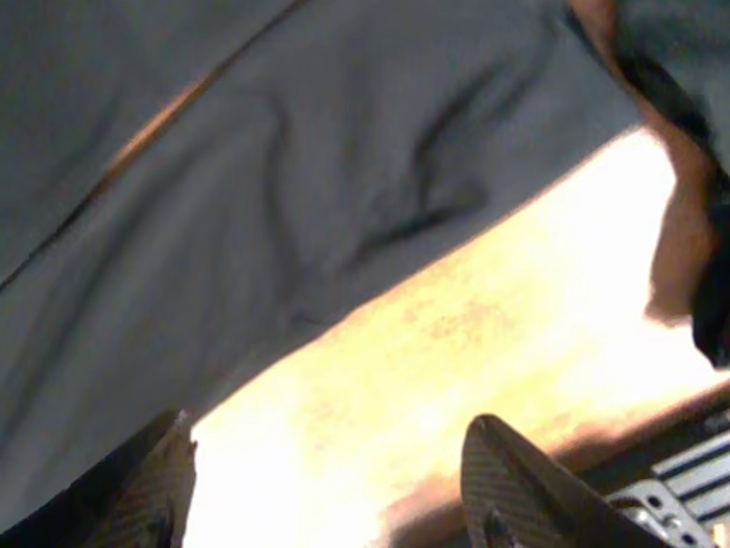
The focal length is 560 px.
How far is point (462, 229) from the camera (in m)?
0.28
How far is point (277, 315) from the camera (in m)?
0.32
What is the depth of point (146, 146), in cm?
29.3
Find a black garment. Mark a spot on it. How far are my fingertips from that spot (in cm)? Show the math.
Where the fingertips would meet: at (325, 441), depth ≈ 9.5 cm
Black garment: at (418, 100), depth ≈ 26.3 cm
Forward = object depth - fingertip depth = 26.3 - 9.5 = 16.8 cm
Right of the fingertips ≈ 4.3 cm
Down from the fingertips ≈ -9.9 cm
Distance = √(forward² + right² + down²) = √(16.8² + 4.3² + (-9.9)²) = 20.0 cm
